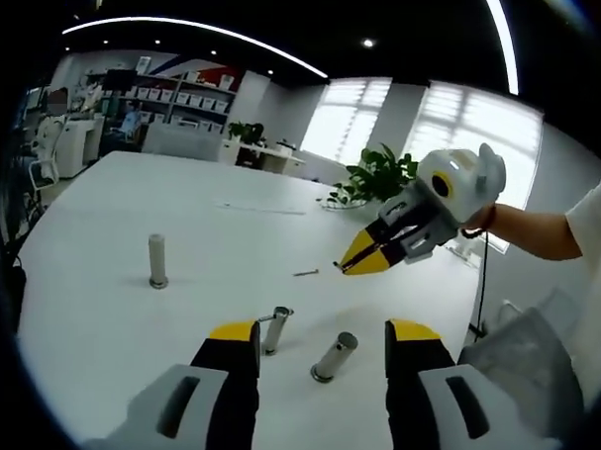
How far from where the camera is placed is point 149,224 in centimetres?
31.4

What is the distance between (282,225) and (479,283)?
2.329m

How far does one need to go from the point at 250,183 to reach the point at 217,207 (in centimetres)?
36.1

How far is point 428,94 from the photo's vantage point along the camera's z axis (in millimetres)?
2111

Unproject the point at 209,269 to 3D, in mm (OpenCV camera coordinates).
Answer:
(-133, 63, 278)

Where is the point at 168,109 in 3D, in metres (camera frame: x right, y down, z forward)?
(-3.111, -2.668, 3.579)

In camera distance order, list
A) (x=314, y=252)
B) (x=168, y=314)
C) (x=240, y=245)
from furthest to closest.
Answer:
(x=314, y=252)
(x=240, y=245)
(x=168, y=314)

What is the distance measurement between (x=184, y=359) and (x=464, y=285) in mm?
839

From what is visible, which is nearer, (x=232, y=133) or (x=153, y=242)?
(x=153, y=242)

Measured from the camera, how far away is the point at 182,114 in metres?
3.861

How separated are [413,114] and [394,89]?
63.5 centimetres

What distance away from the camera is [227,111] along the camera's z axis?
4.388 m

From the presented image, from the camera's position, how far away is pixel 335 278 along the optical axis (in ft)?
1.228

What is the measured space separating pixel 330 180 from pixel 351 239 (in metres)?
3.047

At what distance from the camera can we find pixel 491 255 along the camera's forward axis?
1.518 m

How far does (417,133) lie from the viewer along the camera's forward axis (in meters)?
2.307

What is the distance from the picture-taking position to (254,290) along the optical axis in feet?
0.903

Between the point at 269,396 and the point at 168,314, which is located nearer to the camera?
the point at 269,396

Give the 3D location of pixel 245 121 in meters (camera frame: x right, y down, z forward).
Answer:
(-1.465, -2.655, 4.766)

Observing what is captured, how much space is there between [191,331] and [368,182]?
0.844 meters

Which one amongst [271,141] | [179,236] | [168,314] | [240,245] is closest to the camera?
[168,314]

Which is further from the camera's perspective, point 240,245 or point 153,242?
point 240,245

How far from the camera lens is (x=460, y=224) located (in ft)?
0.526
